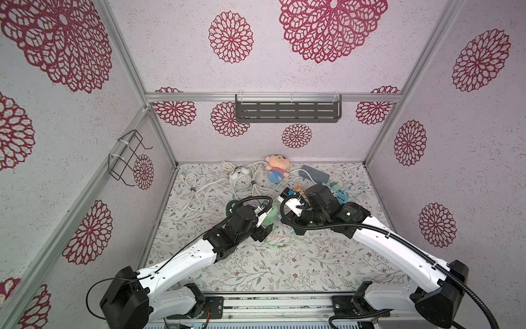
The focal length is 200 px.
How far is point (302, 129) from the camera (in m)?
1.120
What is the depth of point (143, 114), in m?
0.923
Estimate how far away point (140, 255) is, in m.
0.933
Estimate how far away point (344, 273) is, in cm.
83.9
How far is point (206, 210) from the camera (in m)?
1.032
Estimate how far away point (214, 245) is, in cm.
55.2
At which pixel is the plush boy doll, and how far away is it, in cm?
(276, 165), 112.4 cm
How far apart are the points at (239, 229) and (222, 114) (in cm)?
66.6
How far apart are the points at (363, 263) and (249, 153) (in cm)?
81.6
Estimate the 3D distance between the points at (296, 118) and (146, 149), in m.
0.691
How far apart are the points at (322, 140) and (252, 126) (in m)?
0.409
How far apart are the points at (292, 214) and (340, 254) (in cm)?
40.1
